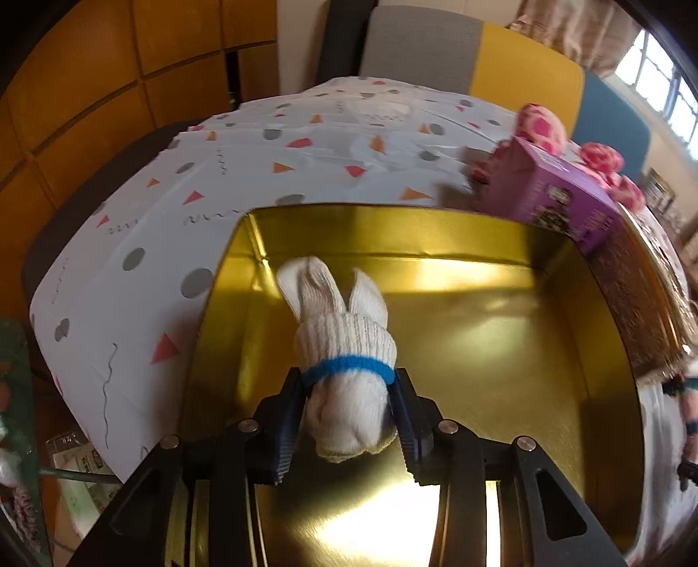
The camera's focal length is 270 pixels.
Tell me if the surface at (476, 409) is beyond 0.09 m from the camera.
yep
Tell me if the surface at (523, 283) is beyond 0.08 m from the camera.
yep
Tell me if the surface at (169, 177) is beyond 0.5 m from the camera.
nope
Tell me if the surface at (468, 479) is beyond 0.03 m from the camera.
yep
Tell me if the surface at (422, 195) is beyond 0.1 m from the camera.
yep
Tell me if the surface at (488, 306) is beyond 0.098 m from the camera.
yep
